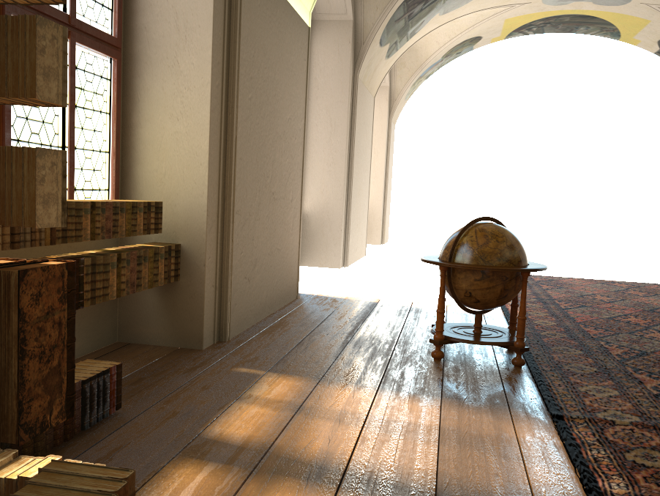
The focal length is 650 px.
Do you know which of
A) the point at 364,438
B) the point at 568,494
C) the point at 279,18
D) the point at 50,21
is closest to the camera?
the point at 50,21

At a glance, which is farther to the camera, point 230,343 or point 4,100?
point 230,343

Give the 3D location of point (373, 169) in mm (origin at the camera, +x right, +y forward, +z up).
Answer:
(1456, 21686, 2609)

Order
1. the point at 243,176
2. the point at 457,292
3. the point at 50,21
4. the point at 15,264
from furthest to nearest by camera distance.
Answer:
1. the point at 243,176
2. the point at 457,292
3. the point at 15,264
4. the point at 50,21

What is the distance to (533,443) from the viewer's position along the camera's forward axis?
427 centimetres

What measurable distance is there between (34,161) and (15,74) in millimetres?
288

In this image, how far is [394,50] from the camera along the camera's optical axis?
1635 cm

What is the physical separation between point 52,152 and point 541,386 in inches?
181

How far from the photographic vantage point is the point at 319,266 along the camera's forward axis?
14.2m

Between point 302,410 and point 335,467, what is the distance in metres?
1.00

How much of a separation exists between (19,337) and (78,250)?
12.8 feet

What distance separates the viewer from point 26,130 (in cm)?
498

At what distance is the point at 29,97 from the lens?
2132 mm

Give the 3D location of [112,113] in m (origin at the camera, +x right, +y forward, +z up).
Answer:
(-2.04, 6.17, 1.26)

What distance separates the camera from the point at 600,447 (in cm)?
420

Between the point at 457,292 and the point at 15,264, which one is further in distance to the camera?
the point at 457,292

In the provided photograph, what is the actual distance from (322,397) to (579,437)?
189cm

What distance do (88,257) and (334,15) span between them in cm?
1033

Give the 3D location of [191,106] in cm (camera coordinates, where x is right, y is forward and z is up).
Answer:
(-132, 623, 134)

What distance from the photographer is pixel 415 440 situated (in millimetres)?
4247

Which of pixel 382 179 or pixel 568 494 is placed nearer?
pixel 568 494

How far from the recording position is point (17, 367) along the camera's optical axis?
211 cm

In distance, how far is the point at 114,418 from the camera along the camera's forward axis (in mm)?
4386
